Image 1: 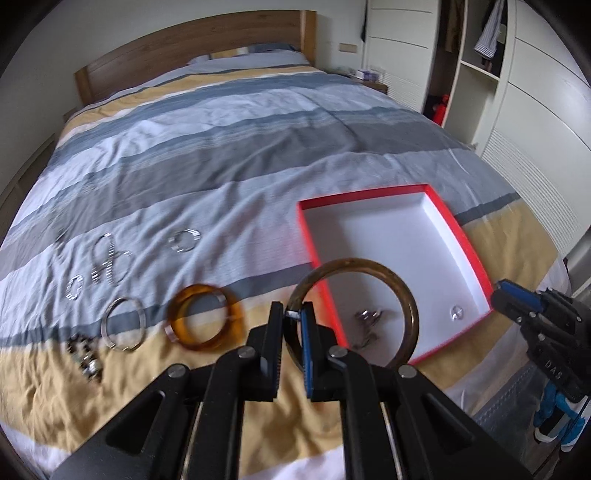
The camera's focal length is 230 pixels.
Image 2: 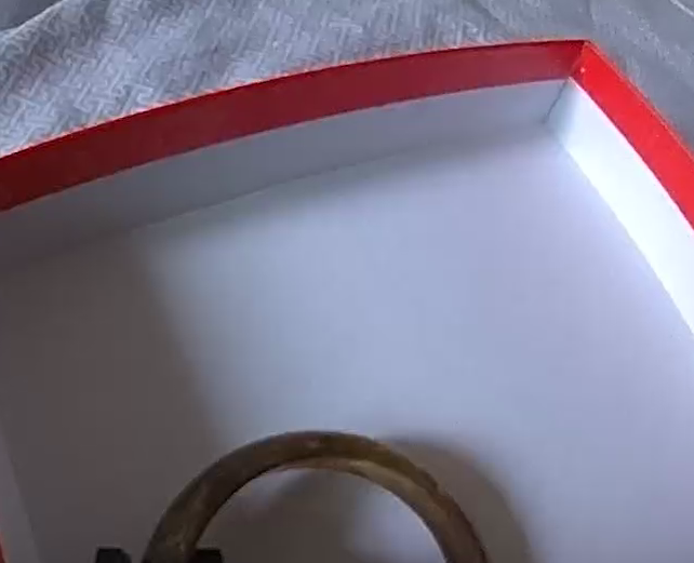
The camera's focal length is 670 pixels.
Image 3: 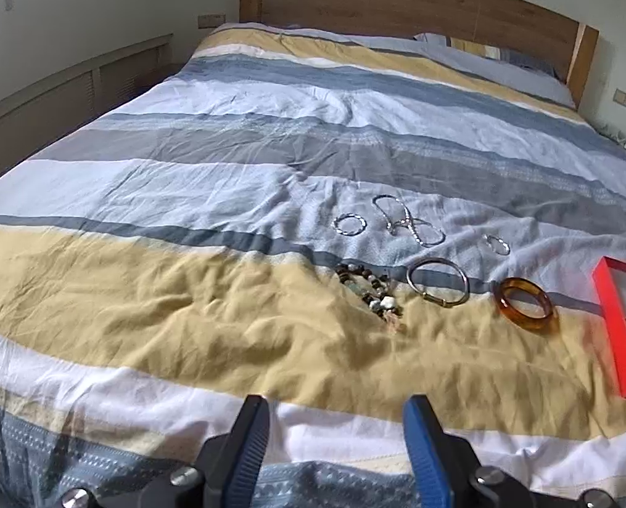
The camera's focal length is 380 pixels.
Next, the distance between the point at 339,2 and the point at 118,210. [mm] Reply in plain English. Around 1702 mm.
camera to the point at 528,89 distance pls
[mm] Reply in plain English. 1372 mm from the camera.
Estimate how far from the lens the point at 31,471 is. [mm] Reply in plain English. 219 mm, roughly.
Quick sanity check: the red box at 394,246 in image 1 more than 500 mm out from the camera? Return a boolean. False
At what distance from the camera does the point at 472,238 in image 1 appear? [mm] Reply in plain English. Roughly 273 mm from the viewpoint.
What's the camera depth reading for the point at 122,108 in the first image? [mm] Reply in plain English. Looks like 793 mm.
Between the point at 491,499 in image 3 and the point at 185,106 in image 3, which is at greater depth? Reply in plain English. the point at 185,106 in image 3
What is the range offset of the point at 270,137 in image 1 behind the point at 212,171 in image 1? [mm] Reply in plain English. Close to 67 mm.
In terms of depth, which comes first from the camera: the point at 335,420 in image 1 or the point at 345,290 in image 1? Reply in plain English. That's the point at 335,420 in image 1.
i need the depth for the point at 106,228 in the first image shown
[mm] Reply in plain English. The depth is 287 mm.
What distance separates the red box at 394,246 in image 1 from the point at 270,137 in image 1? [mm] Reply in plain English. Roughly 330 mm in a straight line.
